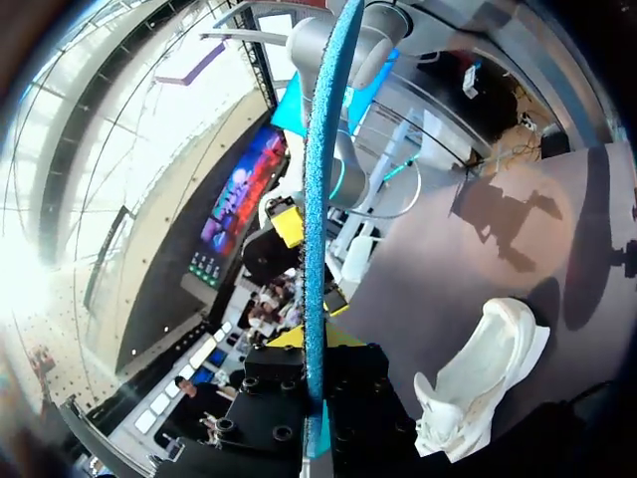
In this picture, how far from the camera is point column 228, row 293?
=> Roughly 709.5 centimetres.
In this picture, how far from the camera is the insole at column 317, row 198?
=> Roughly 5.9 centimetres.
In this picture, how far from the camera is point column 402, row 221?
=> Roughly 89.5 centimetres.
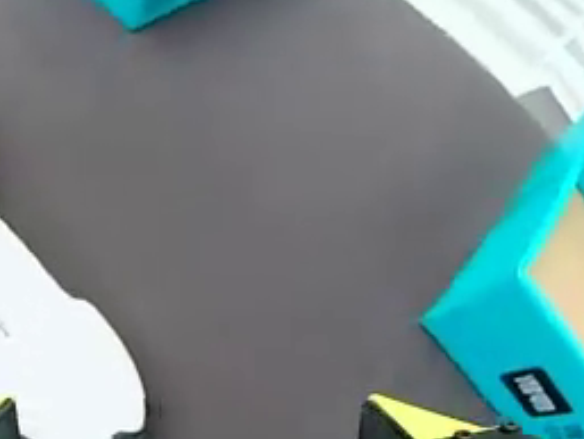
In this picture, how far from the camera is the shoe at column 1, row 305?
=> Roughly 25.6 centimetres.
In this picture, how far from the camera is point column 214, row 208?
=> Roughly 40.5 centimetres.
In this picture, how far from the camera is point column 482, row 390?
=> Roughly 38.8 centimetres.
